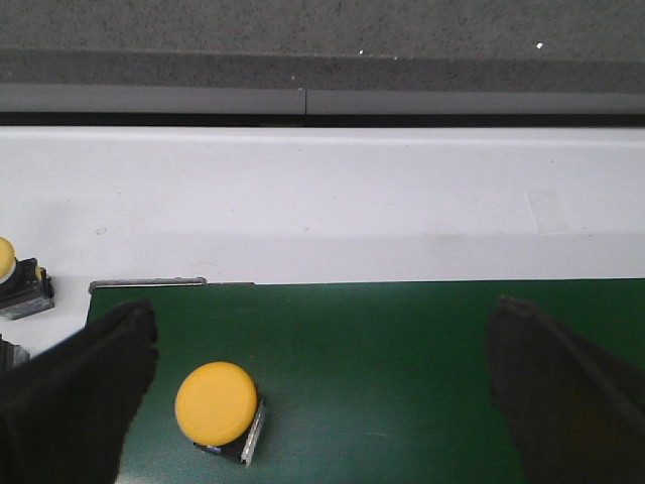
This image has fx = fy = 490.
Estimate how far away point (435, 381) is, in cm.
31.5
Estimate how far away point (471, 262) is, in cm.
43.3
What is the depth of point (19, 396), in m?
0.066
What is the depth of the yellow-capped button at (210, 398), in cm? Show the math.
Physical span ~ 4.0 cm
Endpoints: (187, 377), (245, 429)
Apparent span = sqrt((245 - 187)**2 + (429 - 377)**2) = 78 px
Depth = focal length * physical span / apparent span = 490 * 4.0 / 78 = 25.1 cm
